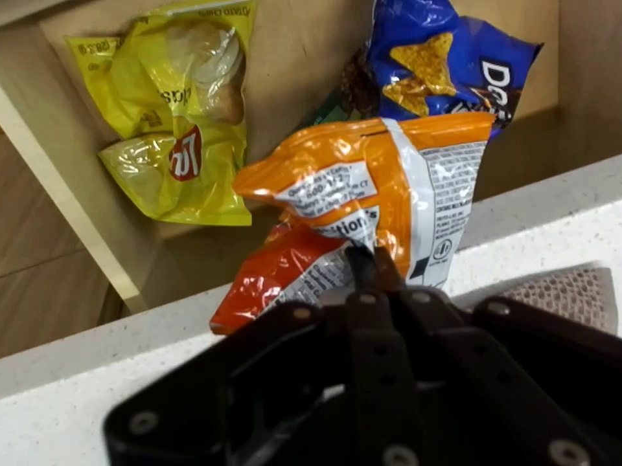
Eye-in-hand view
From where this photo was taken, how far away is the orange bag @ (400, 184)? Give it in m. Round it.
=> 0.17 m
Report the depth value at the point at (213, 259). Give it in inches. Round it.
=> 16 in
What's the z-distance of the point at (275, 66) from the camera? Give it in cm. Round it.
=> 34 cm
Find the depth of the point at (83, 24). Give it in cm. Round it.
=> 29 cm
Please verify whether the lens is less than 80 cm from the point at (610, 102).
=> Yes
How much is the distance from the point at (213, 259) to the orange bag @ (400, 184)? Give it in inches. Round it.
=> 11 in
